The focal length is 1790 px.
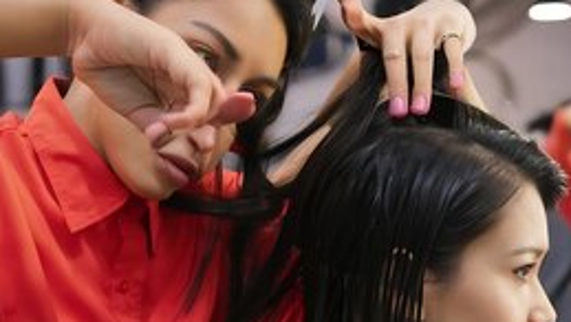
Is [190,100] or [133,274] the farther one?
[133,274]

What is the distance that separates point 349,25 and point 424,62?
59 millimetres

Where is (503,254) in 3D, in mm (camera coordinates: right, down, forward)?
(160, 69, 1305)

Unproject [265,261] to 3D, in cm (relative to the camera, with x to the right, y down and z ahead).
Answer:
(-1, 8, 134)

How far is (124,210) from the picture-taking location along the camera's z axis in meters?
1.32

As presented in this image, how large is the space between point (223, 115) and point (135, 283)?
0.33 m

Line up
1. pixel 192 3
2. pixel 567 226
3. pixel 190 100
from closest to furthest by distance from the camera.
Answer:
pixel 190 100, pixel 192 3, pixel 567 226

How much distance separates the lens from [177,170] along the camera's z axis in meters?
1.16

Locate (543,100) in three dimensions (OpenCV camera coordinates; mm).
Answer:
(1471, -347, 10147)

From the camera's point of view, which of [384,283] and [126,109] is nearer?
[126,109]

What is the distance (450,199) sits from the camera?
50.7 inches

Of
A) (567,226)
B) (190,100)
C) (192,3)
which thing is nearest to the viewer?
(190,100)

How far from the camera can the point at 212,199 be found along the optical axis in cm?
133

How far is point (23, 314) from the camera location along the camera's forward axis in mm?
1274

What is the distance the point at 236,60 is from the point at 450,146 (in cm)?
18

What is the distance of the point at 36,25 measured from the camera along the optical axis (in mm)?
1041

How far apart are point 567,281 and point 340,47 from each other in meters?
2.68

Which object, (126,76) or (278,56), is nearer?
(126,76)

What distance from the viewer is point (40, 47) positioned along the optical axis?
1.05 m

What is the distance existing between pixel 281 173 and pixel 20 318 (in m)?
0.24

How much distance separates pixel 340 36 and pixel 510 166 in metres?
4.83

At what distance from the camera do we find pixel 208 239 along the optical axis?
134cm

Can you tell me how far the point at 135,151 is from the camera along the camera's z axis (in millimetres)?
1273
